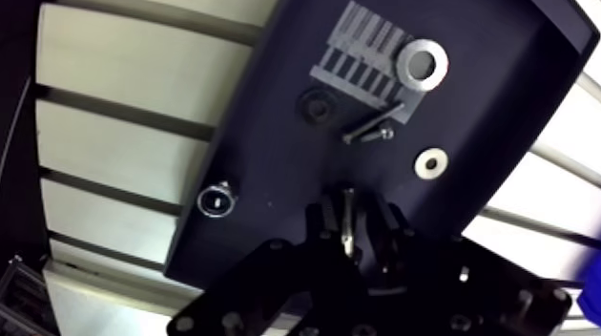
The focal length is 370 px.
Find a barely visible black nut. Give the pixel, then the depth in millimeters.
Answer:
(318, 103), 153 millimeters

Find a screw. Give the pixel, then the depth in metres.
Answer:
(386, 134), 0.157 metres

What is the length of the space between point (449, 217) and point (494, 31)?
0.09m

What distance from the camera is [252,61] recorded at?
119 millimetres

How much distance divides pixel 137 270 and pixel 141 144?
95 mm

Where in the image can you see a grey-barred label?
[361,53]

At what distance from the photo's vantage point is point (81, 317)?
22.0cm

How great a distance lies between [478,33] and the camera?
0.14 metres

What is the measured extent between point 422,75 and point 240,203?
0.10 m

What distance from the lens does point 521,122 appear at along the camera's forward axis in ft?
0.49

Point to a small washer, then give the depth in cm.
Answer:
[422,164], 17.3 cm

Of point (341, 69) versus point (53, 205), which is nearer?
point (341, 69)

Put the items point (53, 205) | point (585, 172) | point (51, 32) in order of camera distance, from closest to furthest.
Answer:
point (51, 32) < point (53, 205) < point (585, 172)

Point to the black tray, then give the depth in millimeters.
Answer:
(266, 143), 164 millimeters

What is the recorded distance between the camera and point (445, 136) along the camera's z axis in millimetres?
167

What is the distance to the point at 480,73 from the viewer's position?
0.15 metres

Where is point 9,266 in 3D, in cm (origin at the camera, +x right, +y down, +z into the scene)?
(-152.5, 51.6, 141.8)

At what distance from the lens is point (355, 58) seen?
0.14m

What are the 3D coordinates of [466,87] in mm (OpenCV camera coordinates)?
(77, -37, 155)

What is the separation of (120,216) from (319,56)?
0.14 meters

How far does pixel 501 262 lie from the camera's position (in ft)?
0.38

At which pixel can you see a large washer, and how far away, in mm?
[404, 65], 145 mm

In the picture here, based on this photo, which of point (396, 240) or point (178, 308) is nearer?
point (396, 240)
